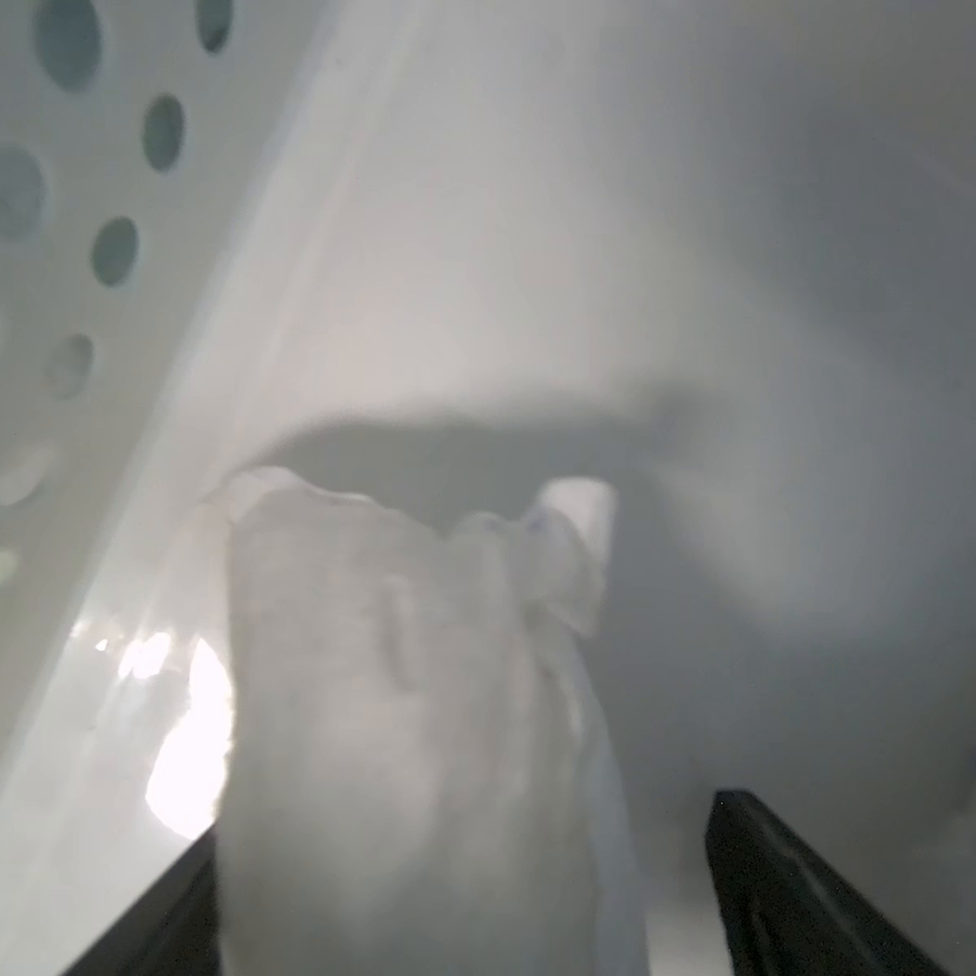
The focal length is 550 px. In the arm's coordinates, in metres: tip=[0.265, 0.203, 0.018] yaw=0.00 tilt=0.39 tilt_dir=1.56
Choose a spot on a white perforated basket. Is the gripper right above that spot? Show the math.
White perforated basket: pixel (813, 266)
Where the gripper would land: (480, 804)
Error right in the picture ≈ 0.054 m
Error up in the picture ≈ 0.088 m
Picture right, in the arm's axes = (cos(yaw), sin(yaw)) = (cos(0.00), sin(0.00)) = (1.000, 0.000)
Picture up, in the arm's axes = (-sin(yaw), cos(yaw)) = (0.000, 1.000)
Move = error right * picture right + error up * picture up = 0.054 * (1.000, 0.000) + 0.088 * (0.000, 1.000) = (0.054, 0.088) m
New position = tip + move = (0.265, 0.203) + (0.054, 0.088) = (0.319, 0.291) m
Length of the move = sqrt(0.054^2 + 0.088^2) = 0.103 m
Lined up (within 0.02 m)? 0.103 >= 0.02, so no
